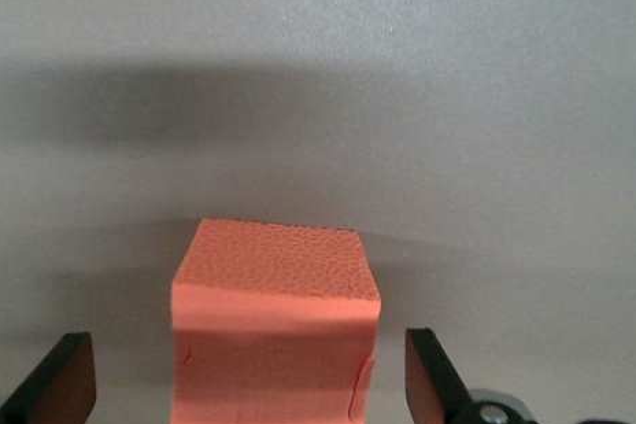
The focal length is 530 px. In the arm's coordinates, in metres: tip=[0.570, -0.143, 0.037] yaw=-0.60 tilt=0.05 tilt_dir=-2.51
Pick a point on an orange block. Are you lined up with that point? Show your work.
Orange block: at (272, 354)
Spot straight below the gripper: (250, 342)
Gap right in the image ≈ 0.006 m
Gap up in the image ≈ 0.000 m
Image right, in the arm's axes = (cos(yaw), sin(yaw)) = (cos(-0.60), sin(-0.60)) = (0.825, -0.565)
Image up, in the arm's axes = (-sin(yaw), cos(yaw)) = (0.565, 0.825)
Move = gap right × image right + gap up × image up = 0.006 × (0.825, -0.565) + 0.000 × (0.565, 0.825) = (0.005, -0.003) m
Target = tip + move = (0.570, -0.143) + (0.005, -0.003) = (0.575, -0.146) m
Distance to move = √(0.005² + (-0.003)²) = 0.006 m
Lined up (within 0.02 m)? 0.006 < 0.02, so yes
